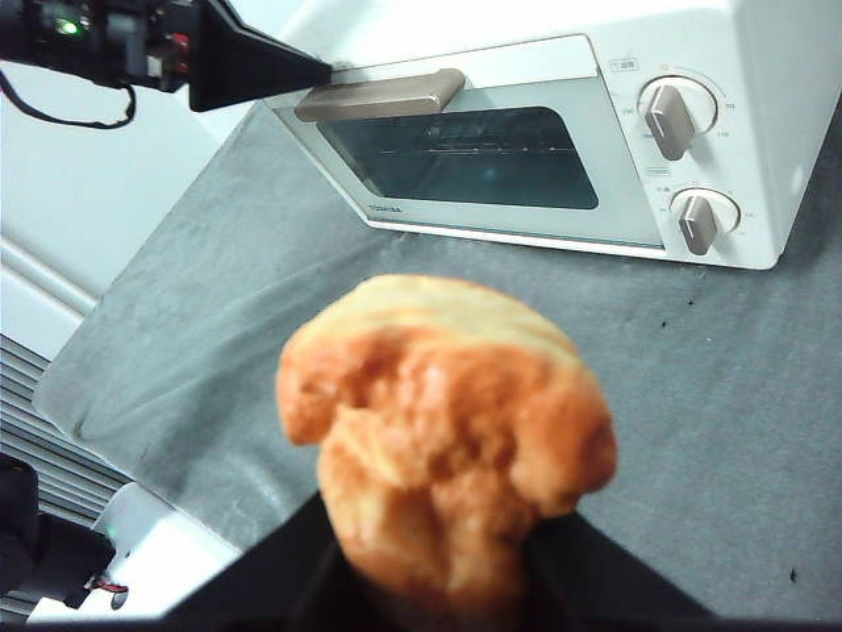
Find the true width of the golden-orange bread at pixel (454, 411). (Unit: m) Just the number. 0.043
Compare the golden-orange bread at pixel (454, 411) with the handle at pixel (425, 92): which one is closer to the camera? golden-orange bread
